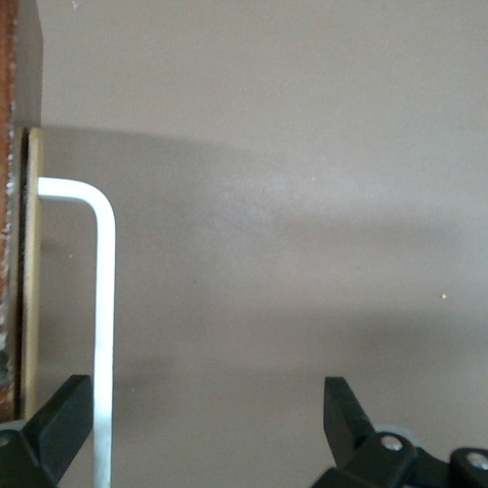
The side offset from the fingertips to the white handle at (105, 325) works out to 0.037 m left.
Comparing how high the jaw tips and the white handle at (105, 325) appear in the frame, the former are lower.
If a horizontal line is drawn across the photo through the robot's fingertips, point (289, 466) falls below it.
